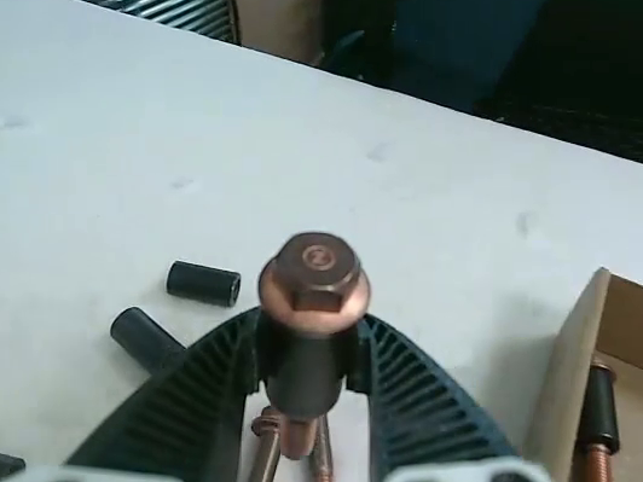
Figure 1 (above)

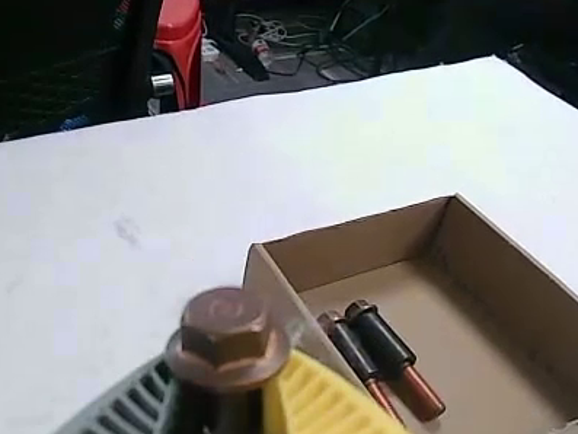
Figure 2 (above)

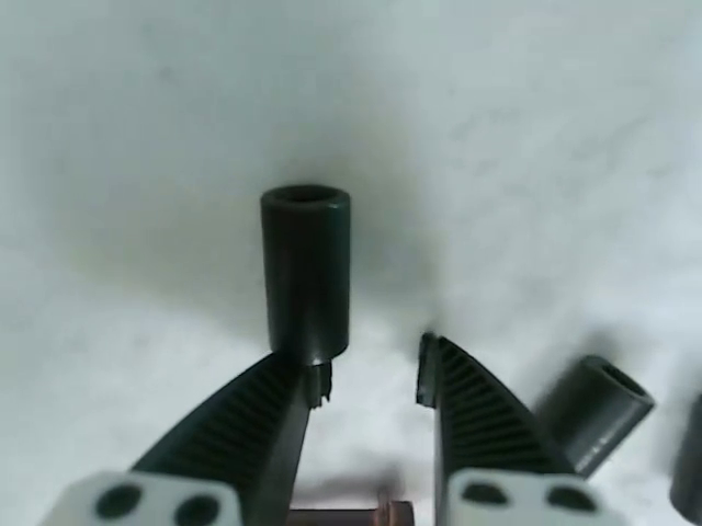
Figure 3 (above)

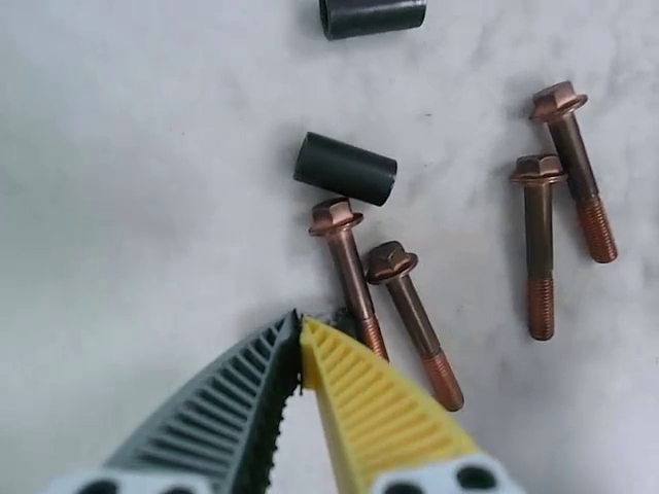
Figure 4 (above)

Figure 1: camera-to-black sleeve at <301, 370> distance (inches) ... 4.7
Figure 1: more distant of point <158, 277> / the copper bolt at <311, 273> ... point <158, 277>
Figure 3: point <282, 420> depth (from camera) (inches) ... 3.8
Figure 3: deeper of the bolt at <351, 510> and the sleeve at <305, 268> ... bolt
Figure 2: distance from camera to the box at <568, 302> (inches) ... 14.3
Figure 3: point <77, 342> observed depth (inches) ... 4.6
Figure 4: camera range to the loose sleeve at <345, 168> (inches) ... 6.6
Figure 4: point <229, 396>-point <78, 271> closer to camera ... point <229, 396>
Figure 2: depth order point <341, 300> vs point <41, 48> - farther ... point <41, 48>
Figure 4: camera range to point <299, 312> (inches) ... 7.3
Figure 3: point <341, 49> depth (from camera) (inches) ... 3.6
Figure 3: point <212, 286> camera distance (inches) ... 4.4
